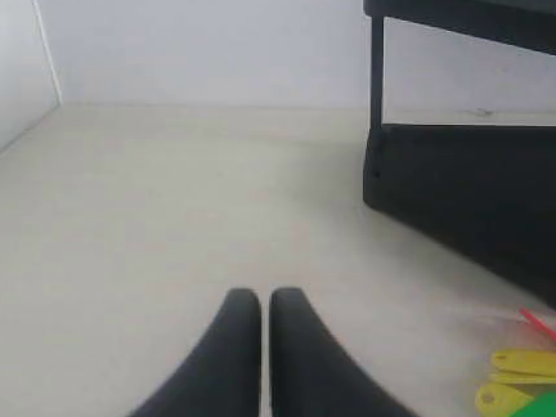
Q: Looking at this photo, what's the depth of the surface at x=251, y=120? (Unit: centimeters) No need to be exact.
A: It's roughly 71 cm from the lens.
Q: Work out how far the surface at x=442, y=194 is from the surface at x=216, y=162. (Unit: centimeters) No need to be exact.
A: Roughly 22 cm.
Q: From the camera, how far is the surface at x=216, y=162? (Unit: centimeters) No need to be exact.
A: I'd estimate 62 cm.
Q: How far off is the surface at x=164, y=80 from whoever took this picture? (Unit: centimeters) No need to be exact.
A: 75 cm or so.
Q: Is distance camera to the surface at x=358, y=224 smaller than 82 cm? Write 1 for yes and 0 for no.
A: 1
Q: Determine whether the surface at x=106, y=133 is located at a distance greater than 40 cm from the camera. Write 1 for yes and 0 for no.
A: 1
